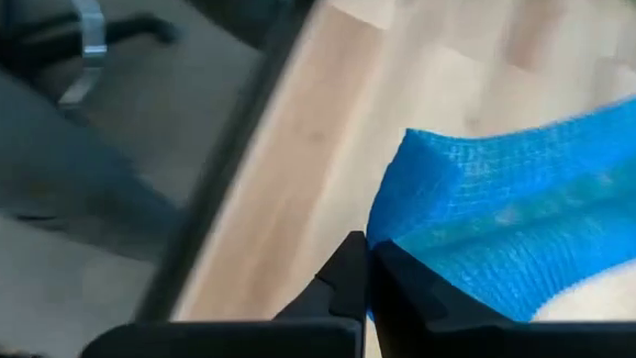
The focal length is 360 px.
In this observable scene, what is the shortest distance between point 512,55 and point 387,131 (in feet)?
0.403

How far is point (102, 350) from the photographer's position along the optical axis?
36mm

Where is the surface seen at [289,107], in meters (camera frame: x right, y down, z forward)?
(-0.019, -0.048, 0.239)

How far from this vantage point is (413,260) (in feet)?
0.270

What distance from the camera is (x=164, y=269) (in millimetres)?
213

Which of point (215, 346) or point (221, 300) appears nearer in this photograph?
point (215, 346)

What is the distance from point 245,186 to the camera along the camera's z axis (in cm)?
22.7

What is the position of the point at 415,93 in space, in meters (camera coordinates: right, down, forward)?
(0.070, -0.061, 0.253)

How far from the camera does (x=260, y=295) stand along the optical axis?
0.708 feet

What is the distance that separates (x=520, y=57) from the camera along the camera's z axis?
0.269 meters

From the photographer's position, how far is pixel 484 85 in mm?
262

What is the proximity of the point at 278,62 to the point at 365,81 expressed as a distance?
6.1 cm

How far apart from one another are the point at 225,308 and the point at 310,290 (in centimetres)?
16.2

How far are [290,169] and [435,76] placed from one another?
127 millimetres

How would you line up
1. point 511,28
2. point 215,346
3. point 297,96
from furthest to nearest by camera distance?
point 511,28 → point 297,96 → point 215,346

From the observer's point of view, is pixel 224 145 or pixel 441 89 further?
pixel 441 89

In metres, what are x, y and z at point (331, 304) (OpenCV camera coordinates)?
(0.002, 0.022, 0.063)

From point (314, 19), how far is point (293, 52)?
29 millimetres

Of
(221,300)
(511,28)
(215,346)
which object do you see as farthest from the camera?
(511,28)

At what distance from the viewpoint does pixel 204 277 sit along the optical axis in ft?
0.700

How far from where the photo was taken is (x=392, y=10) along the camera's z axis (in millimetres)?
260

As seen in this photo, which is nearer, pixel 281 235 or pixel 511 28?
pixel 281 235

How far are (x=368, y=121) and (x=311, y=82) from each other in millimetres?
47
